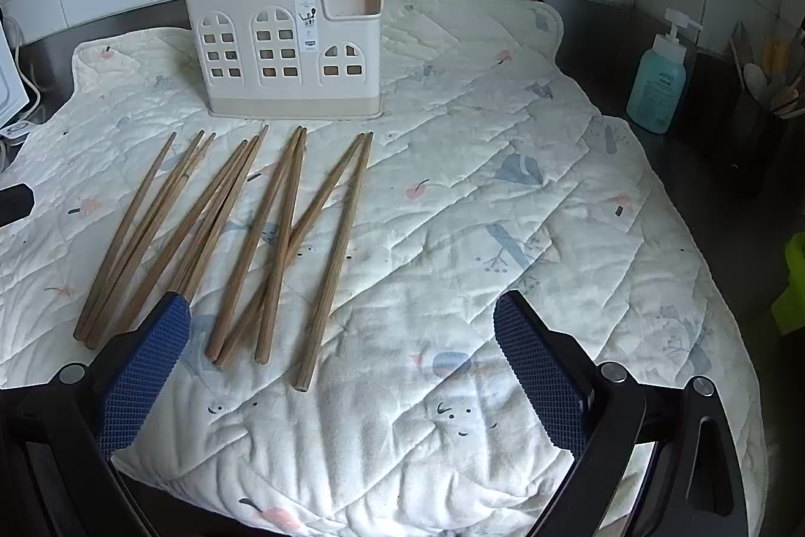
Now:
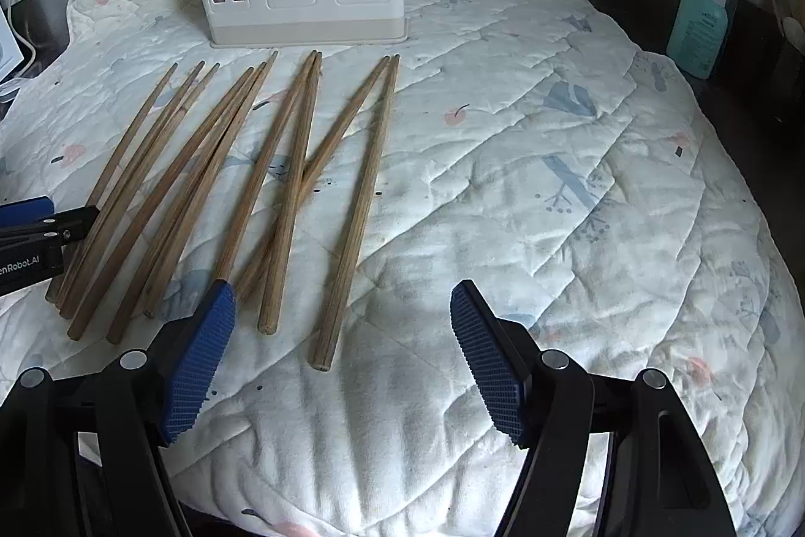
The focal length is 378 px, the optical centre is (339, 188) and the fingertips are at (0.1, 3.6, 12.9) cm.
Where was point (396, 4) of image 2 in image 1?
[371, 85]
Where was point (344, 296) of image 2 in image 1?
[319, 337]
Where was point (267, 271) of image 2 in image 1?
[261, 317]
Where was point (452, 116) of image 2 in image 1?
[413, 191]
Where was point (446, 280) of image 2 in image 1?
[398, 326]
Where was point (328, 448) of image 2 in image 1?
[306, 448]
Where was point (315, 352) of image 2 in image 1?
[297, 378]
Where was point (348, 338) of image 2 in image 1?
[322, 368]
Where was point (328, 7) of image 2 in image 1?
[312, 87]
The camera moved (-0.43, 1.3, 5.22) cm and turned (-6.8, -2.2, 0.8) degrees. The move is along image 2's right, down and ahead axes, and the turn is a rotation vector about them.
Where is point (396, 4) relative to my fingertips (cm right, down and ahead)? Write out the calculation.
Same point in image 1: (371, 85)
Lens distortion: too large to triangulate
Estimated depth ≈ 28.9 cm
Right of the camera ≈ 4.8 cm
Down from the camera ≈ -15.5 cm
From the fingertips = (right, down, depth) - fingertips = (4.8, -15.5, 28.9) - (0.1, 3.6, 12.9) = (4.7, -19.1, 16.0) cm
If I closed now, would that point be between the fingertips? no
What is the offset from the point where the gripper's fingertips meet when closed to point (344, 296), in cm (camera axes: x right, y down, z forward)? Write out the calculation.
Same point in image 1: (319, 337)
Lens distortion: small
Without the rotation = (319, 337) rotated by (6.8, 2.2, -0.8) degrees = (336, 287)
Parallax in y = 287 - 296 = -9 px, too small to triangulate
Estimated depth ≈ 15.4 cm
Right of the camera = (x - centre x) * depth / focal length = (344 - 339) * 15.4 / 378 = 0.2 cm
Down from the camera = (y - centre y) * depth / focal length = (296 - 188) * 15.4 / 378 = 4.4 cm
From the fingertips = (right, down, depth) - fingertips = (0.2, 4.4, 15.4) - (0.1, 3.6, 12.9) = (0.1, 0.8, 2.5) cm
If I closed now, would that point be between the fingertips? no
